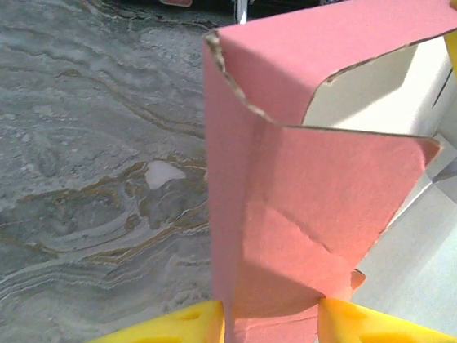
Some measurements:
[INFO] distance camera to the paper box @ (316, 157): 5.3 centimetres
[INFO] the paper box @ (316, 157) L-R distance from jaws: right 0.7 centimetres
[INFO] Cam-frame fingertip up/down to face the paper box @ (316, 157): up
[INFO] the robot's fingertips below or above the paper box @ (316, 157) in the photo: below
